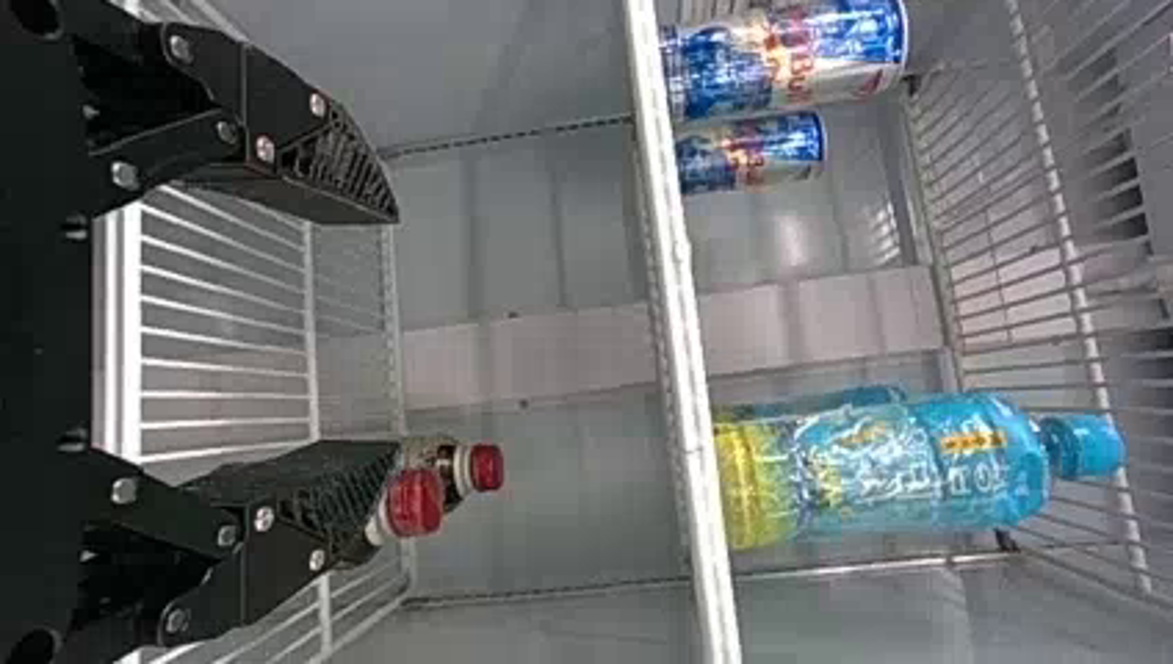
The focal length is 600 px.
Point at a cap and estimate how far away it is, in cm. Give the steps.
Location: (1080, 435)
Edges: (1083, 416), (1083, 474)
Size in pixels = 474 - 416 = 58 px
Real size: about 2.9 cm
Depth = focal length * real size / size in pixels = 600 * 2.9 / 58 = 30.0 cm
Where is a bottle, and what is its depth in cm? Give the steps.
Location: (933, 463)
Edges: (917, 403), (927, 530)
Size in pixels = sqrt((927 - 917)^2 + (530 - 403)^2) = 127 px
Real size: about 6.3 cm
Depth = focal length * real size / size in pixels = 600 * 6.3 / 127 = 29.8 cm
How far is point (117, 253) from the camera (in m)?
0.303
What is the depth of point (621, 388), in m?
0.614
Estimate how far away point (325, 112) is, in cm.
14.4
